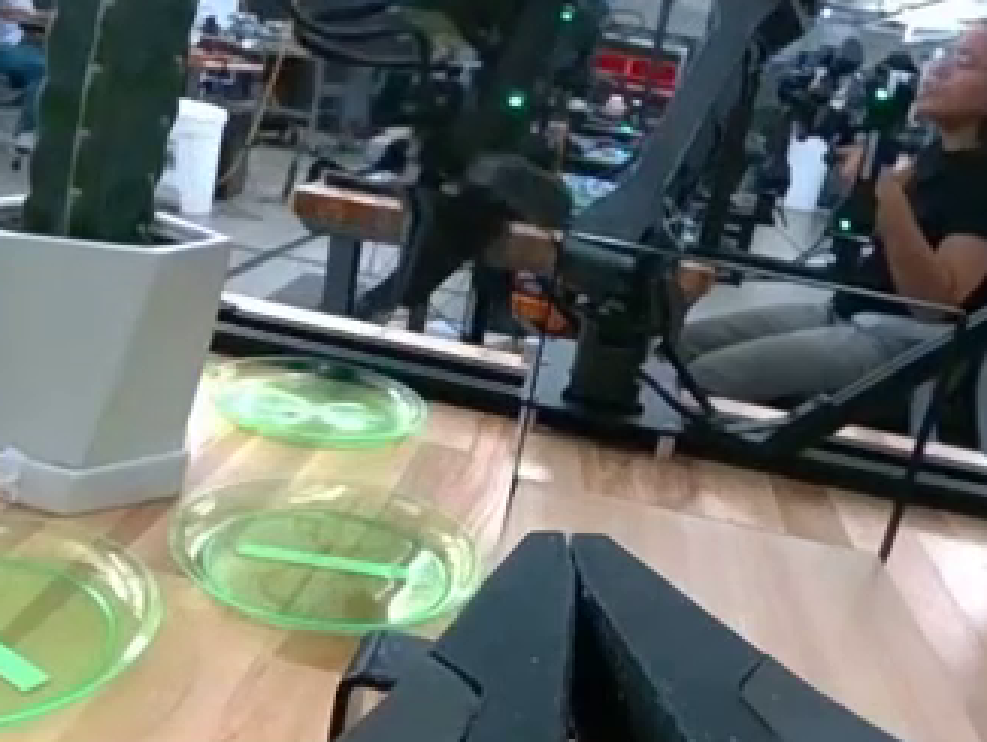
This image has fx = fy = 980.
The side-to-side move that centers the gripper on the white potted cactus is 206 mm left.
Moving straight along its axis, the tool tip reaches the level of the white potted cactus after 361 mm.
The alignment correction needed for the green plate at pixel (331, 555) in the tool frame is 94 mm left and 192 mm down.
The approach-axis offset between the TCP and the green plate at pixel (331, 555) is 360 mm.
